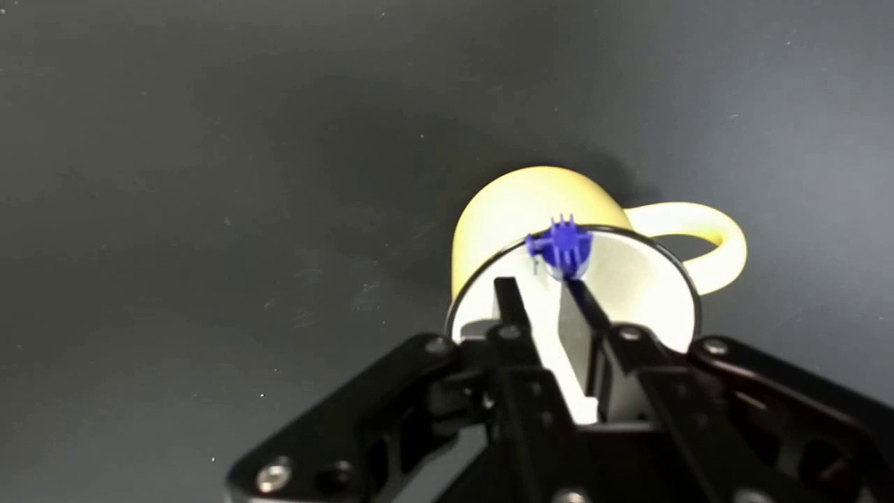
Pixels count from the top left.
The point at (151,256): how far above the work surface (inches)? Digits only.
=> 0.0
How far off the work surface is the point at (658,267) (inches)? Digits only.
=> 3.4
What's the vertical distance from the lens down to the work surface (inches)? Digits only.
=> 9.5
